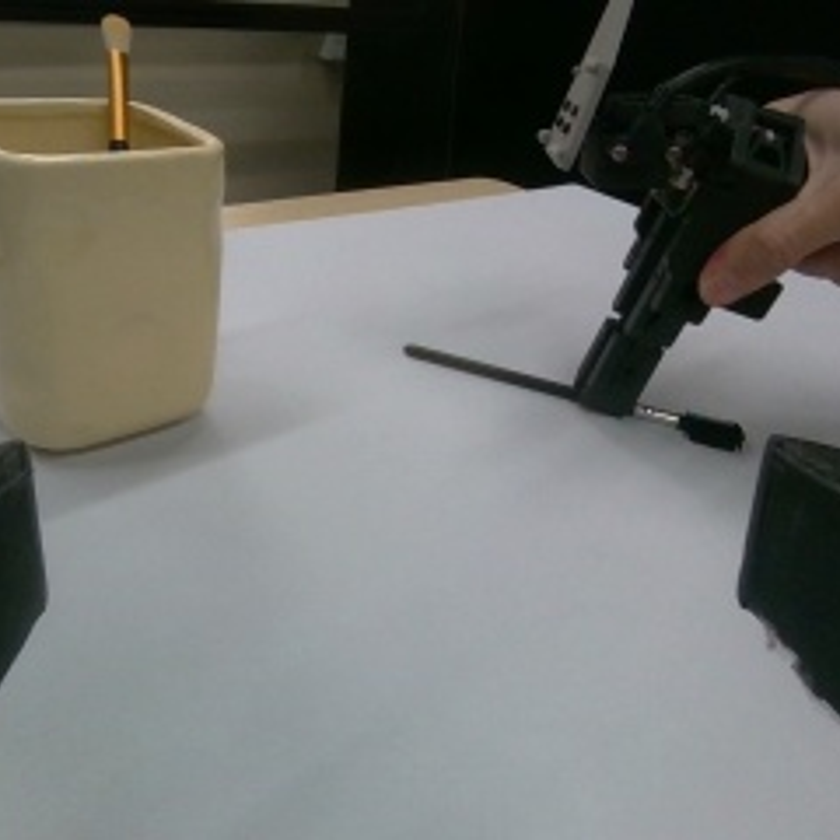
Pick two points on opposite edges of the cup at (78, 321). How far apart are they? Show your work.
Physical size ≈ 13.5 cm
Opposite edges: (78, 99), (78, 446)
Size in pixels = 446 - 99 = 347 px
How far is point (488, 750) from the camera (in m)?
0.198
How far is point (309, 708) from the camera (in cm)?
20.3
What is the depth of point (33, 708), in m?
0.193
